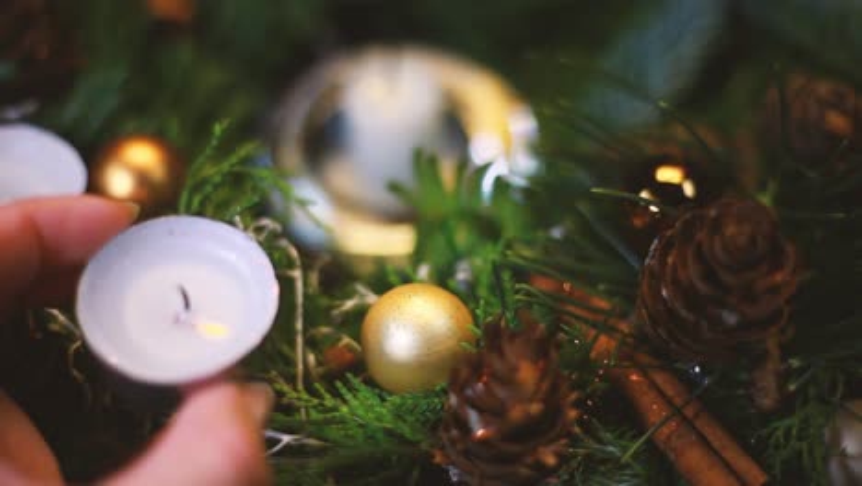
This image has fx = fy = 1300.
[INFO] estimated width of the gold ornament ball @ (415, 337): 24 millimetres
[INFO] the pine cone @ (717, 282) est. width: 32 millimetres
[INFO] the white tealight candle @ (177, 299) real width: 40 millimetres
